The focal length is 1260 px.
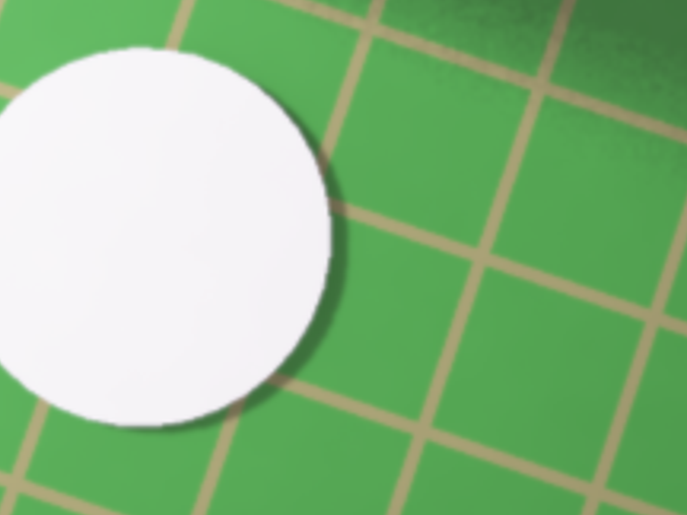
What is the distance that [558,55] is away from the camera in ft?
1.121

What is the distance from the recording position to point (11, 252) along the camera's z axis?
0.340 metres

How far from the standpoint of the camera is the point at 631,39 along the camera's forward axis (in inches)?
13.44

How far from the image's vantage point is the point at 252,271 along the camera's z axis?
1.116ft

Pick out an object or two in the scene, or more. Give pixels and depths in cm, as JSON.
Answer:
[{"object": "coaster", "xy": [141, 236], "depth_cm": 34.0}]

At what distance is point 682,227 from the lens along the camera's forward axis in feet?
1.127
